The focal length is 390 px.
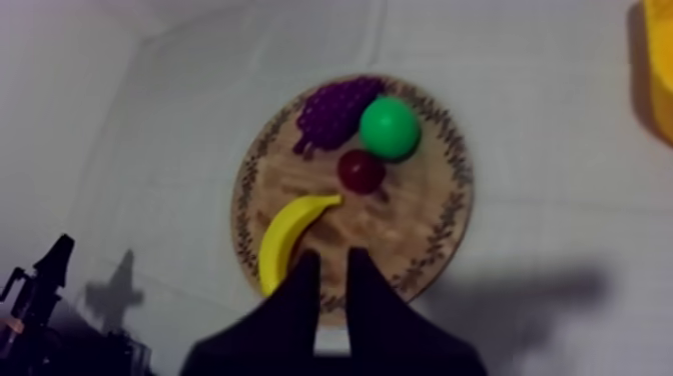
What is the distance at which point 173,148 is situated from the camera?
625 mm

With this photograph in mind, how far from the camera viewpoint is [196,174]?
573mm

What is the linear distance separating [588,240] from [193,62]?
0.716 metres

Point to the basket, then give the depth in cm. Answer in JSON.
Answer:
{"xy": [655, 60], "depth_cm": 25.3}

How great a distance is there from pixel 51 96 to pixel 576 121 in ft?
3.211

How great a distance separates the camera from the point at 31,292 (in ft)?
1.220

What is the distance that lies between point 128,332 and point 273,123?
0.413m

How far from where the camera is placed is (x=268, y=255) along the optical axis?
41.9 cm

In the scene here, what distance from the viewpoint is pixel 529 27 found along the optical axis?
421mm

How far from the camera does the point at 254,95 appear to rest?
0.574 metres

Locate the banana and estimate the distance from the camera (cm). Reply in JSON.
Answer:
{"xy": [284, 235], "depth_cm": 42.1}

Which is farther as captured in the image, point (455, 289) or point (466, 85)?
point (466, 85)

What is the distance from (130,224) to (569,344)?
67.4cm

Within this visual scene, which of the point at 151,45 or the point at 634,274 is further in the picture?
the point at 151,45

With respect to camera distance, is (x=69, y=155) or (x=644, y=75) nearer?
(x=644, y=75)

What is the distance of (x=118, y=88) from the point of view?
825 millimetres

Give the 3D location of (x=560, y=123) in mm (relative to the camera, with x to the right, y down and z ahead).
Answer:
(227, -70, 368)

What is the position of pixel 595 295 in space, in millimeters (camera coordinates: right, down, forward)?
(229, 98, 298)

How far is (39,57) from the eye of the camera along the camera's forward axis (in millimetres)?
630
